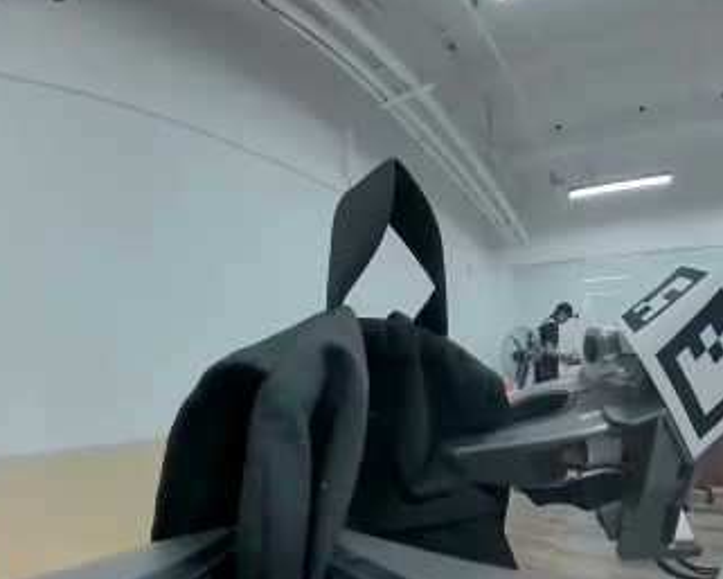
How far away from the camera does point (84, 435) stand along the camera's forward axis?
31.47 inches

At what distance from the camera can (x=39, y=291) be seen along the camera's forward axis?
778mm

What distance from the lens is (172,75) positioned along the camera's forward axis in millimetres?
1325

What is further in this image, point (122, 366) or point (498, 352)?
point (498, 352)

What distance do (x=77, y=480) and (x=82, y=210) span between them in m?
0.908

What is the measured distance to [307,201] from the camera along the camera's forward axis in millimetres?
1918

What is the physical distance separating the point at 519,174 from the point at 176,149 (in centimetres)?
416.9

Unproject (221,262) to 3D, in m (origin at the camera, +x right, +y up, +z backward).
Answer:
(-0.591, 0.134, -1.398)

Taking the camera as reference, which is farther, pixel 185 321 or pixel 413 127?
pixel 413 127

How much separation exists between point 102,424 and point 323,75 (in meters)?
2.510

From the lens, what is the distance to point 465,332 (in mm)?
3734

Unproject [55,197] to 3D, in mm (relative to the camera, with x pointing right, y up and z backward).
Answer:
(-991, 376, -863)

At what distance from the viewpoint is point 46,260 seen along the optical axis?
31.95 inches

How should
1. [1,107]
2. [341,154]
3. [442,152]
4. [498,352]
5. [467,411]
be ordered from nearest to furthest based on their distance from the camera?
[467,411] < [1,107] < [341,154] < [442,152] < [498,352]

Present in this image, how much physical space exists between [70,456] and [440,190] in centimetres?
372.8

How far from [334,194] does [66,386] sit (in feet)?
5.847

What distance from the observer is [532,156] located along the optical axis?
402.5cm

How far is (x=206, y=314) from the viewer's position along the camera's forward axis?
1290mm

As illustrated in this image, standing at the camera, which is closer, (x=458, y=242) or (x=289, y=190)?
(x=289, y=190)

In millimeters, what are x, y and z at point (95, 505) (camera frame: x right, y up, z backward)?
(-539, -442, -467)

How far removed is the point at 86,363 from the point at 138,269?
400 mm

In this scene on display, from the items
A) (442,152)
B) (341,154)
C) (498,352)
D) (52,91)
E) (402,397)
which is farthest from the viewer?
(498,352)

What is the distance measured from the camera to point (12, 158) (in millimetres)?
750
